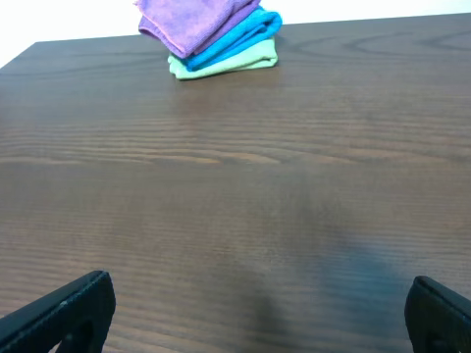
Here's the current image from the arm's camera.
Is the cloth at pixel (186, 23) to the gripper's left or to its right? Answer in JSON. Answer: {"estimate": "left"}
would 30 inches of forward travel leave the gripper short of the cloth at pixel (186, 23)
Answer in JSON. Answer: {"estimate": false}
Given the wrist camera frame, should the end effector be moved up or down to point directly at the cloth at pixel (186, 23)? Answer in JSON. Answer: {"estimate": "up"}
